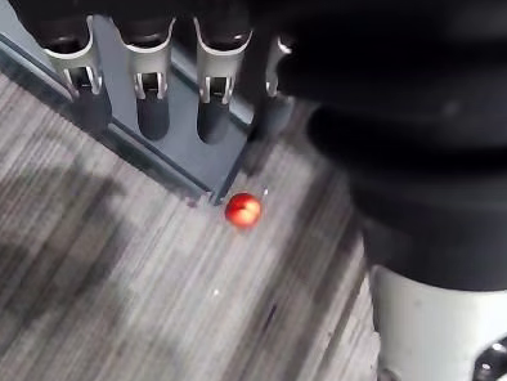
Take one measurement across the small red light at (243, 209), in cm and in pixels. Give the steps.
Physical size ≈ 6.3 cm
Opposite edges: (236, 225), (251, 194)
Size in the image = √((251 − 236)² + (225 − 194)²) = 34 px
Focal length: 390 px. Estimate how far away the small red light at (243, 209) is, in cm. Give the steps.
Distance = focal length × physical size ÷ size in the image = 390 × 6.3 ÷ 34 = 72.3 cm
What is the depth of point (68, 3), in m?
0.08
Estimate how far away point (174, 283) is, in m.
0.69
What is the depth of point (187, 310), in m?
0.71
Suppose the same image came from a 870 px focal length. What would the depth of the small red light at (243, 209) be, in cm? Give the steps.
Distance = focal length × physical size ÷ size in the image = 870 × 6.3 ÷ 34 = 161.2 cm
